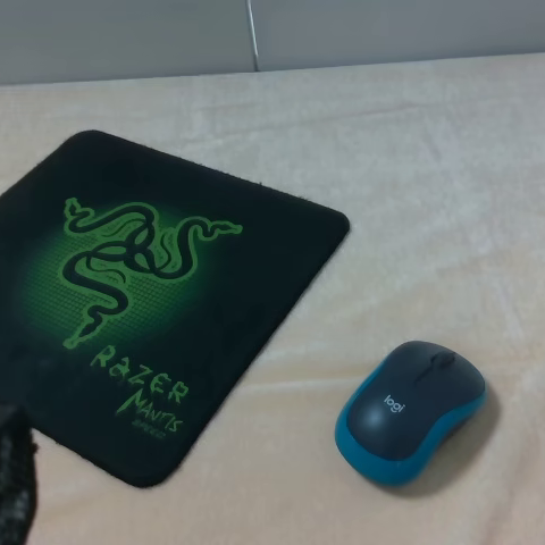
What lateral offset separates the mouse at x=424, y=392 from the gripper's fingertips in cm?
Right by 8.0 cm.
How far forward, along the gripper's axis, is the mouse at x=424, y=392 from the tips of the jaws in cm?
22.3 cm.
